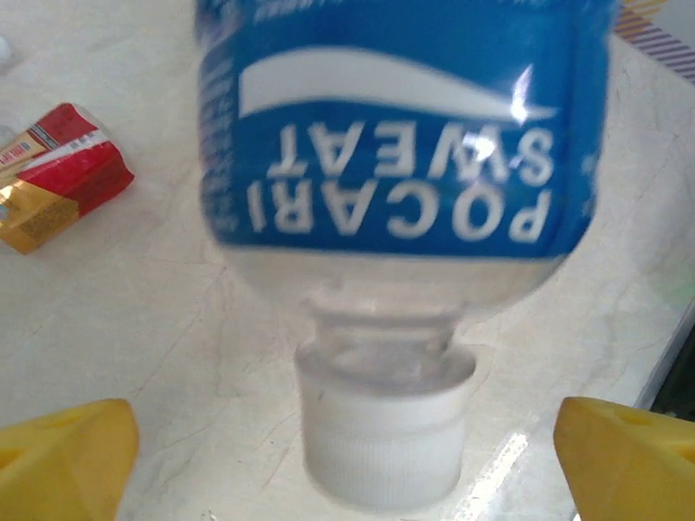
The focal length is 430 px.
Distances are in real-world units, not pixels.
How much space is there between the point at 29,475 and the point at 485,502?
0.272 m

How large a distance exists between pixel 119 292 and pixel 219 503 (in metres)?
0.152

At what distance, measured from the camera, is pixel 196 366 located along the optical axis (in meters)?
0.278

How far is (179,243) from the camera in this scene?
0.311 m

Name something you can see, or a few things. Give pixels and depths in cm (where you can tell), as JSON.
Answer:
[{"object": "red-and-gold pack", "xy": [65, 174], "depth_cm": 26.6}, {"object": "Pocari bottle", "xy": [401, 141]}]

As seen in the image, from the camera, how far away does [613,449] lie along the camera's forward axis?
2.96 inches

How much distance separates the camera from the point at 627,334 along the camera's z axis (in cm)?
32.2

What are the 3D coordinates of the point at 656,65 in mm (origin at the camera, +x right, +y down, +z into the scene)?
(338, -210, 453)

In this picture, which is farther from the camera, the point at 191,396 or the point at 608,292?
the point at 608,292

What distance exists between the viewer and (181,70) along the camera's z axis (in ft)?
1.232

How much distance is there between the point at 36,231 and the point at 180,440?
0.162 meters

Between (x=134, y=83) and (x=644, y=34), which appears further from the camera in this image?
(x=644, y=34)

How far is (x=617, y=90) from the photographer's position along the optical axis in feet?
1.409

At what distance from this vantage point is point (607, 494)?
0.253ft

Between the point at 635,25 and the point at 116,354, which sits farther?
the point at 635,25

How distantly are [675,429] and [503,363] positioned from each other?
239mm

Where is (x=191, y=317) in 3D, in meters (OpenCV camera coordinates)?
(-0.102, 0.038, 0.291)

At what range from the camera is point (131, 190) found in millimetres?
323
